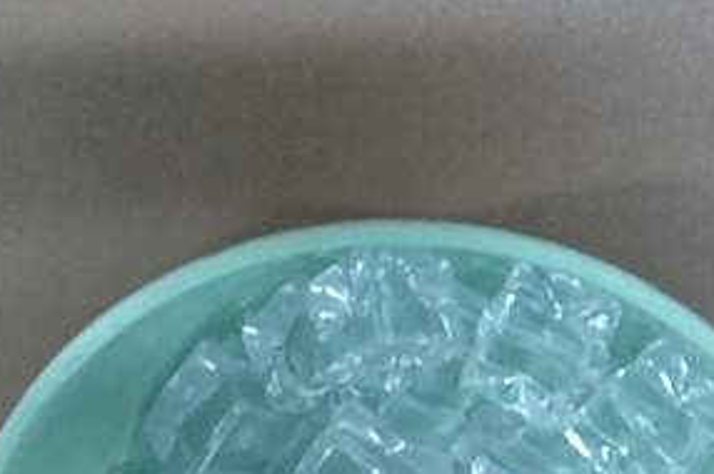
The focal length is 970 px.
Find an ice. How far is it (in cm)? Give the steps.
Pixel: (537, 357)
Opposite edges: (482, 316), (603, 375)
Span in pixels = √((603 - 482)² + (375 - 316)²) = 135 px
Real span ≈ 2.1 cm
Distance = focal length · real span / span in pixels = 970 · 2.1 / 135 = 15.1 cm
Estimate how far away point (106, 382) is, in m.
0.15
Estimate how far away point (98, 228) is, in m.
0.18
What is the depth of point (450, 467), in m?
0.17
